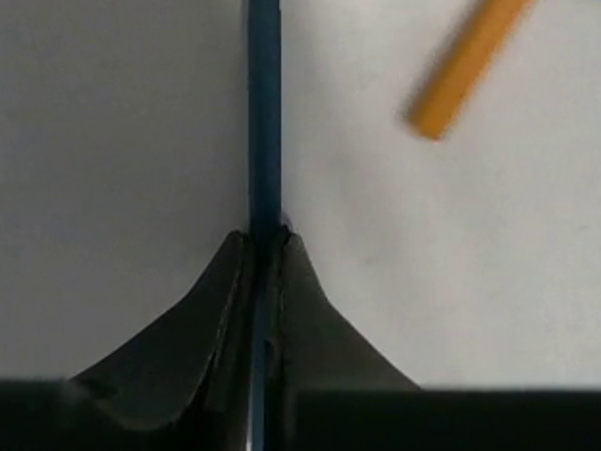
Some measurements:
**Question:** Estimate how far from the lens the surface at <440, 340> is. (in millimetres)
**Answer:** 171

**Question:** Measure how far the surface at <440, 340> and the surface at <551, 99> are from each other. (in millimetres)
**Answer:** 60

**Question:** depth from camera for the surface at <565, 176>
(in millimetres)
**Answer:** 153

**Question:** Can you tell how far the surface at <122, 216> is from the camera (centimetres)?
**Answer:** 14.4

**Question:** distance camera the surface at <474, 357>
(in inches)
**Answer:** 6.9

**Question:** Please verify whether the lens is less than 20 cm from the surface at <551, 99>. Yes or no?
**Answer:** Yes

